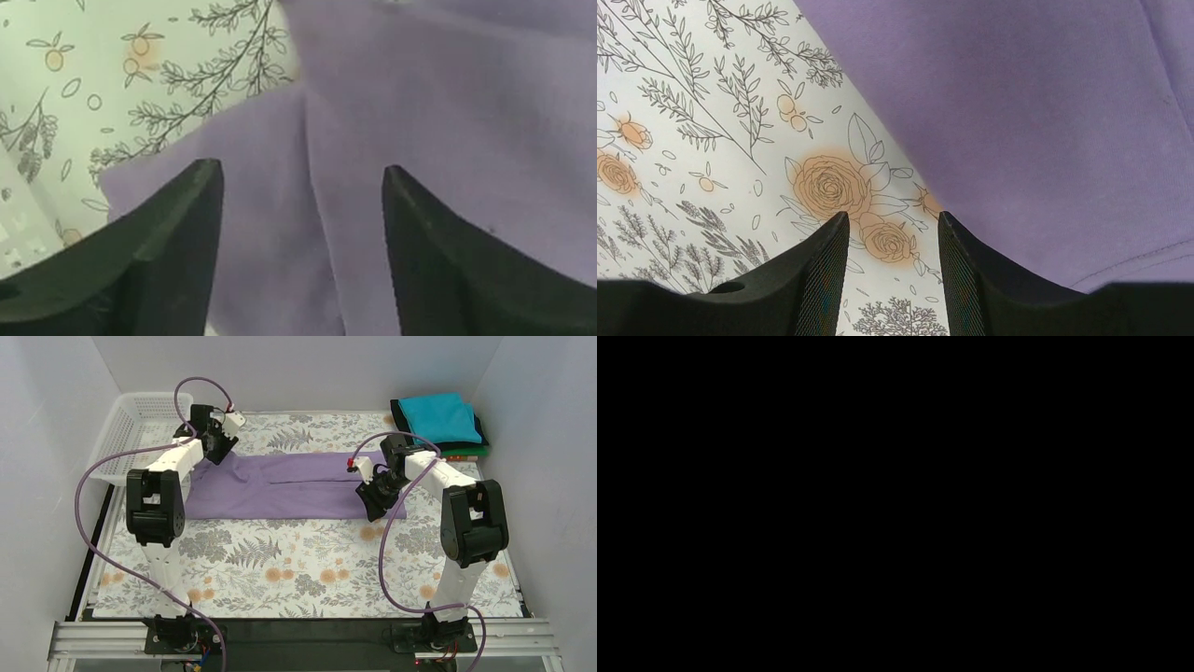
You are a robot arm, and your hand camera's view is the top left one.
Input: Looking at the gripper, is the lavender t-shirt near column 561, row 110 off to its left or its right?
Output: right
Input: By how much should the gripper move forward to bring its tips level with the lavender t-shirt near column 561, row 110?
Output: 1.9 centimeters
